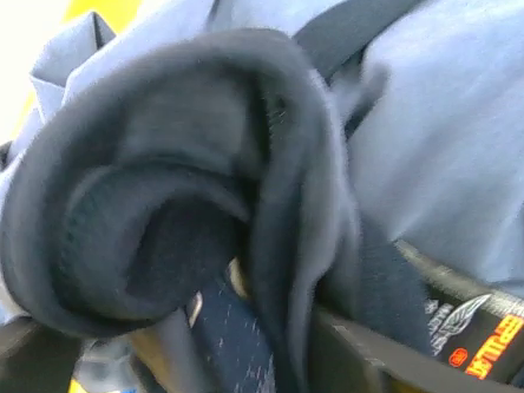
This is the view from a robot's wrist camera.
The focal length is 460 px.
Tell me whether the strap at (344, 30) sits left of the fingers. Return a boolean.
False
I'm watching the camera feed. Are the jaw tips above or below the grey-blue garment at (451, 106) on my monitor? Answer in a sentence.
In the picture, the jaw tips are below the grey-blue garment at (451, 106).
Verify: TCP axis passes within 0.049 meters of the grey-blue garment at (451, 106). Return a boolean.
False
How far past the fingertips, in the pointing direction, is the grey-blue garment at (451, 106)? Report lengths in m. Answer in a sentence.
Measured along the approach axis, the fingertips are short of the grey-blue garment at (451, 106) by 0.027 meters.
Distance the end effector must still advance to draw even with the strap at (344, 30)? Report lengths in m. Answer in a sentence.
The approach depth from the fingertips to the strap at (344, 30) is about 0.054 meters.
